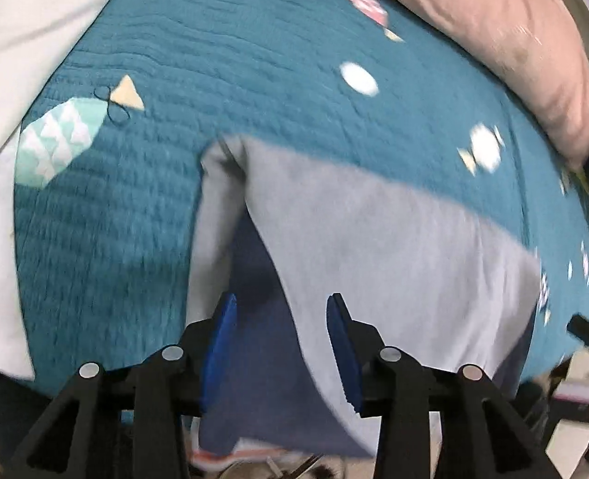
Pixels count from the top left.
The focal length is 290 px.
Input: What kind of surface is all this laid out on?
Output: A teal patterned fabric, like bedding
Input: In this picture, how far from the camera is the light grey garment near 374,230 in centimeters? No need to be exact. Format: JSON
Output: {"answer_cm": 22}
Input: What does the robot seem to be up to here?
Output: It seems to be handling or folding a piece of grey and navy cloth.
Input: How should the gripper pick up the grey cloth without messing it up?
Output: Pinch it gently by an edge and lift slowly so it doesn't bunch up or drag the fabric beneath.
